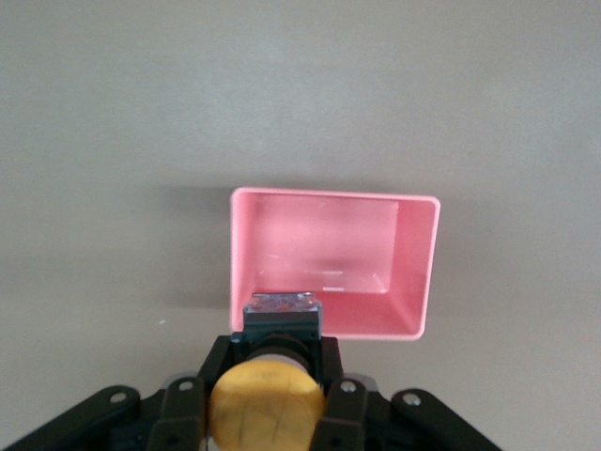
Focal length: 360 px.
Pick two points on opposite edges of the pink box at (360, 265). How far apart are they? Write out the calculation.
Real size ≈ 14.4 cm
Edges: (231, 259), (430, 269)
Size in pixels = √((430 − 231)² + (269 − 259)²) = 199 px
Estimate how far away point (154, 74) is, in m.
0.296
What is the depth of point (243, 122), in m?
0.306
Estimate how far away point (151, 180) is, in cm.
31.3
